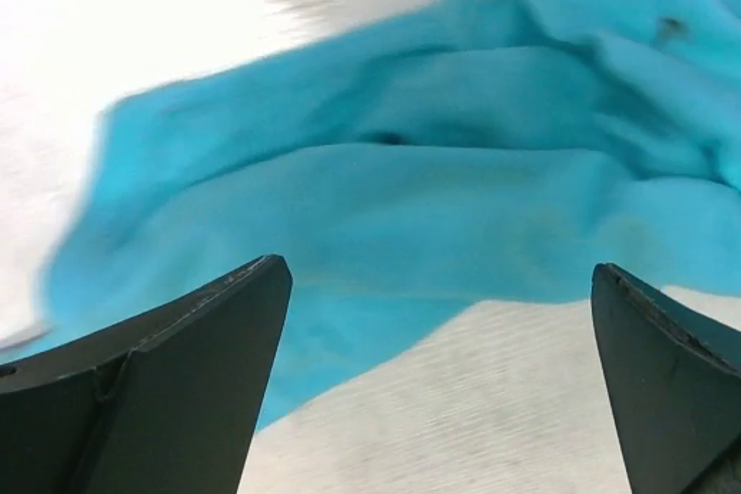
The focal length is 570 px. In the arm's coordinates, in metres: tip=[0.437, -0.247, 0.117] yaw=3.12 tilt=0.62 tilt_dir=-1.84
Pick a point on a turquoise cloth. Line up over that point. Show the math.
Turquoise cloth: at (441, 158)
Where the gripper would land: (417, 208)
Error right in the picture ≈ 0.009 m
Error up in the picture ≈ 0.018 m
Picture right, in the arm's axes = (cos(yaw), sin(yaw)) = (cos(3.12), sin(3.12)) = (-1.000, 0.022)
Picture up, in the arm's axes = (-sin(yaw), cos(yaw)) = (-0.022, -1.000)
Move = error right × picture right + error up × picture up = 0.009 × (-1.000, 0.022) + 0.018 × (-0.022, -1.000) = (-0.009, -0.018) m
New position = tip + move = (0.437, -0.247) + (-0.009, -0.018) = (0.428, -0.265) m
Distance to move = √((-0.009)² + (-0.018)²) = 0.02012 m
Lined up to begin with (within 0.02 m)? 0.02012 ≥ 0.02, so no
